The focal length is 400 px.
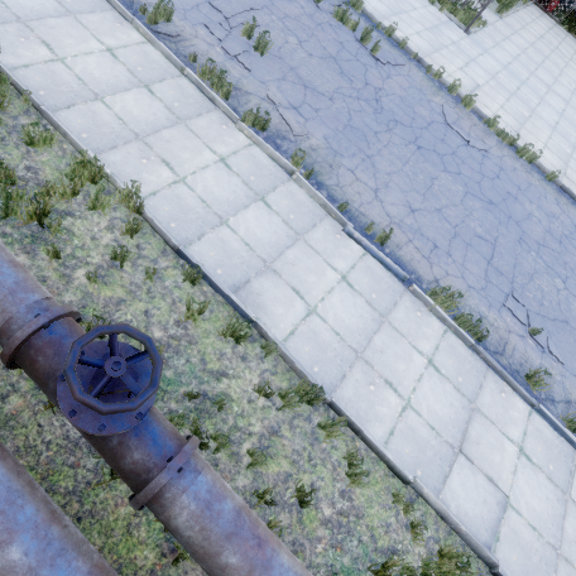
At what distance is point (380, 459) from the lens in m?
5.60

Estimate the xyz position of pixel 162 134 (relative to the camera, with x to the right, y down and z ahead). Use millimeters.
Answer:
(-2181, -2630, 6801)

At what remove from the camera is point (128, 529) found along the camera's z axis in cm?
384

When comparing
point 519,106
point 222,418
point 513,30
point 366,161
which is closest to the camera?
point 222,418

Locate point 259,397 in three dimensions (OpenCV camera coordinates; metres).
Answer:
(-0.38, 1.40, 5.13)

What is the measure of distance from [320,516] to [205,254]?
3.78 metres

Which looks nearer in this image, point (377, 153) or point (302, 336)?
point (302, 336)

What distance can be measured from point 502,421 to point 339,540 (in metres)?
3.81

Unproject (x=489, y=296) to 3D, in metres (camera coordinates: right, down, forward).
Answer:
(4.10, 0.18, 8.81)

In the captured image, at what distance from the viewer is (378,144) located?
32.5 ft

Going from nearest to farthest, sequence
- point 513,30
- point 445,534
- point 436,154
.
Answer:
point 445,534, point 436,154, point 513,30

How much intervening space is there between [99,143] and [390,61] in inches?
396

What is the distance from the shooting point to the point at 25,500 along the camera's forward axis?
2.63 metres

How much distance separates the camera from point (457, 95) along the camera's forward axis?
13.7 m

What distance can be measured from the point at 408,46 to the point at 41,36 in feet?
37.2

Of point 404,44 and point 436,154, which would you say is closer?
point 436,154

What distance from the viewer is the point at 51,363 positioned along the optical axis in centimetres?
312

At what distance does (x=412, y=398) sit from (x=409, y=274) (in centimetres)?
251

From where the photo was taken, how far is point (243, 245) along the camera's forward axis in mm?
6392

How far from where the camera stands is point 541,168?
13.6 metres

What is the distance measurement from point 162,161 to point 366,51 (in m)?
8.87

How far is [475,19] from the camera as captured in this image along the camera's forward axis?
1735 cm

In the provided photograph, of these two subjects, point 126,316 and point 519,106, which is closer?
point 126,316
